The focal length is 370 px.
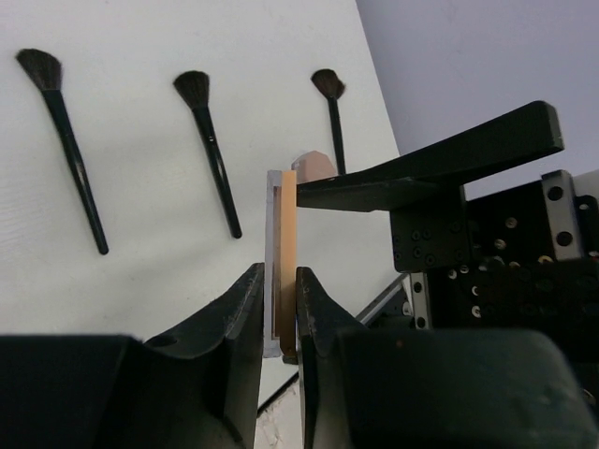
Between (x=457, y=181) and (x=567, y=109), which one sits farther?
(x=567, y=109)

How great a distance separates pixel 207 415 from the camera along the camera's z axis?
60 millimetres

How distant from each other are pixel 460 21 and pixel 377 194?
65.2 centimetres

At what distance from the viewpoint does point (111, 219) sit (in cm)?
32.4

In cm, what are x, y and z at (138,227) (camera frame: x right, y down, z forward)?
(-14.7, -0.2, 34.0)

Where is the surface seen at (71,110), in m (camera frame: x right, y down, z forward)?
(-0.193, -0.103, 0.312)

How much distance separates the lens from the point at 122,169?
0.336 m

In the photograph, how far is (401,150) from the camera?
79.5cm

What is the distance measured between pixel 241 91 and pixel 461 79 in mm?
458

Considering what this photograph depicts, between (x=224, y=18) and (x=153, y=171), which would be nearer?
(x=153, y=171)

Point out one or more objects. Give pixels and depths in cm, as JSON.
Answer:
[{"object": "tan square compact", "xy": [284, 253], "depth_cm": 12.8}]

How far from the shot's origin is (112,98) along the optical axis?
33.8 cm

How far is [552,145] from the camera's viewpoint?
0.142 m

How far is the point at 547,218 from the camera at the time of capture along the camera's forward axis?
0.536ft

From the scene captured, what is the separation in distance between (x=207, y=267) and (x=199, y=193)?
0.080 meters

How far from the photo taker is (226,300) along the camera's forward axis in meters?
0.102

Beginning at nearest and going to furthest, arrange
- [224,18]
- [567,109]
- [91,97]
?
[91,97] → [224,18] → [567,109]

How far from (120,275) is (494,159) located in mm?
302
